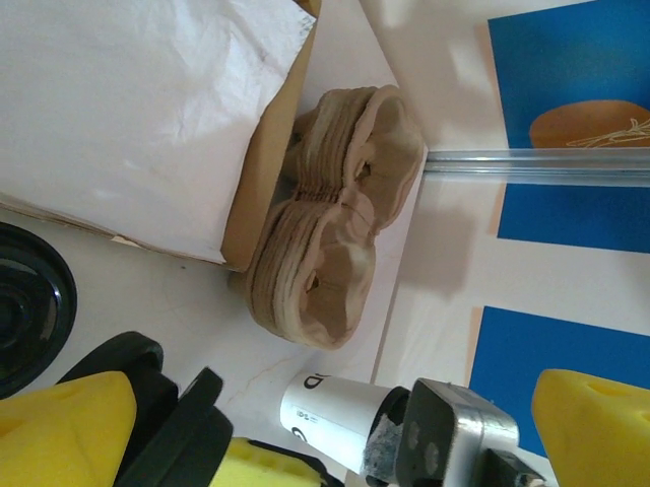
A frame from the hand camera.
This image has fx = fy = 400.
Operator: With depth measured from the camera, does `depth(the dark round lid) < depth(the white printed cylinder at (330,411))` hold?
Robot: Yes
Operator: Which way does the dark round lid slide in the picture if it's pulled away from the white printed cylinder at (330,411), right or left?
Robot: Left
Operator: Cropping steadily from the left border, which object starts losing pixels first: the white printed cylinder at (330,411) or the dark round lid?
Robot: The dark round lid
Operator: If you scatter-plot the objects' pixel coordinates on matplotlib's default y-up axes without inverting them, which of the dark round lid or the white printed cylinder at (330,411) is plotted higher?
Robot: The white printed cylinder
